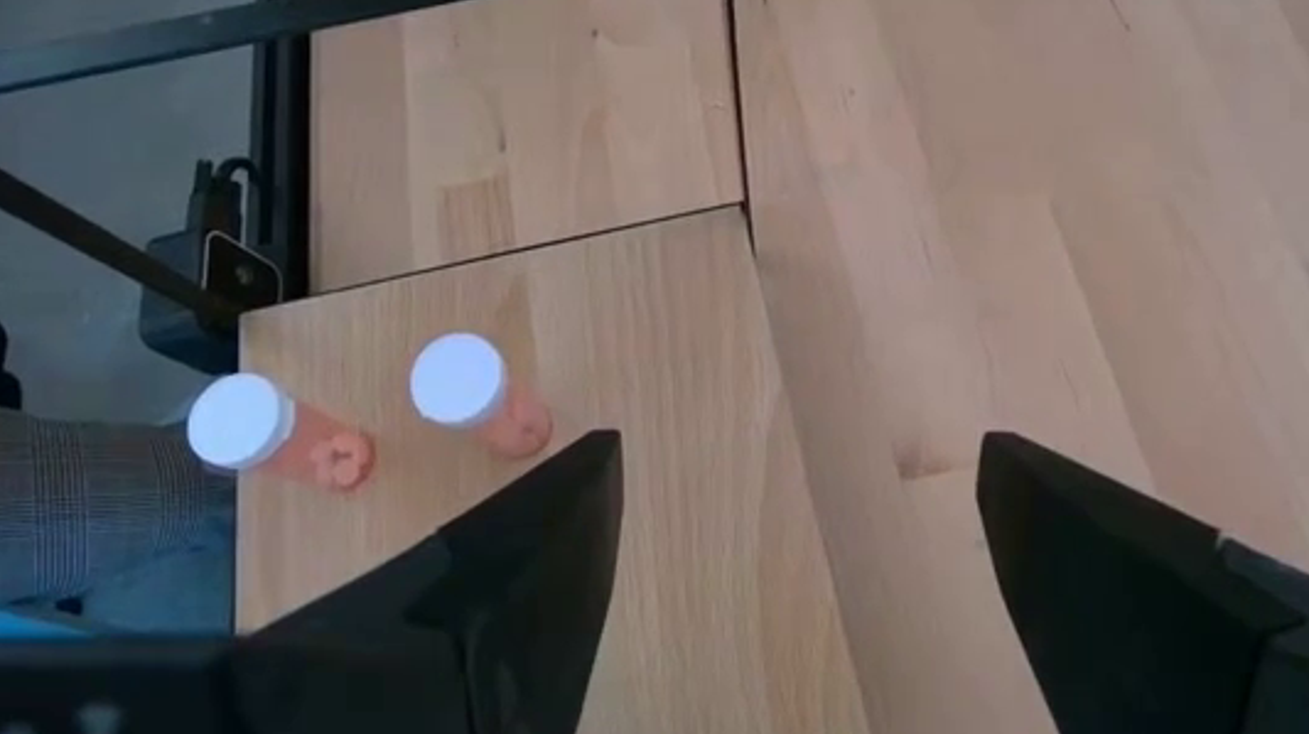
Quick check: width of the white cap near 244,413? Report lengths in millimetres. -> around 27 millimetres
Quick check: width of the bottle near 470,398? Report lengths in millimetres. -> around 21 millimetres
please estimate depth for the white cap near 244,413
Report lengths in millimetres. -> around 222 millimetres
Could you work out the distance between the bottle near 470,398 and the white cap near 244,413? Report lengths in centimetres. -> around 6.5 centimetres
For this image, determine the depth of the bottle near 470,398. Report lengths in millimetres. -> around 221 millimetres
